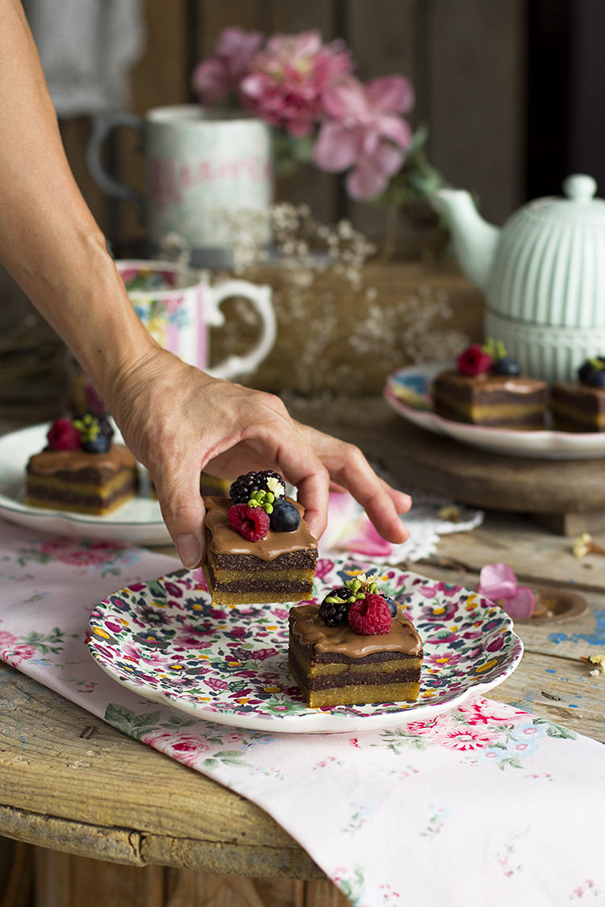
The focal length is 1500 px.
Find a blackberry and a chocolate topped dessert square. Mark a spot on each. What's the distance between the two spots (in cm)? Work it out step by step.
Blackberry: pixel (252, 485), depth ≈ 66.6 cm
Chocolate topped dessert square: pixel (257, 546), depth ≈ 65.1 cm
Offset across the image ≈ 2.6 cm
Depth offset = 66.6 - 65.1 = 1.5 cm
Total distance = √(offset across the image² + depth offset²) = √(2.6² + 1.5²) = 3.0 cm
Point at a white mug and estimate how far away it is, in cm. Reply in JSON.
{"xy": [192, 172], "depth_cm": 105.4}
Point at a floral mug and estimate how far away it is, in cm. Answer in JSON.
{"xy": [195, 311], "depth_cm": 94.1}
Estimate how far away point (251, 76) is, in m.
1.089
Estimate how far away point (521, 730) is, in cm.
62.2
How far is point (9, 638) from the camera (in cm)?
68.4
